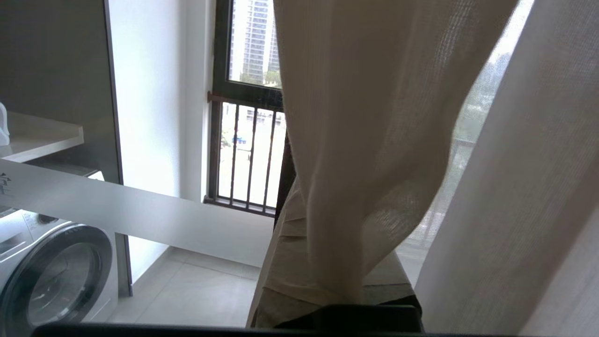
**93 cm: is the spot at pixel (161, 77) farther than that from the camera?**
Yes

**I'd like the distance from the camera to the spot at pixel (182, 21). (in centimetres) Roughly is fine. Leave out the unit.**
173

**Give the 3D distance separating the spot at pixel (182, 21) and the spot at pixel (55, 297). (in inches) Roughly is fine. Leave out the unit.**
59

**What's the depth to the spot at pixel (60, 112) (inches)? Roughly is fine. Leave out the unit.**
54

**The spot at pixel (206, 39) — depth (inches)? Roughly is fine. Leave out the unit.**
72

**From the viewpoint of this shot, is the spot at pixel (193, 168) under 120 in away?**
Yes

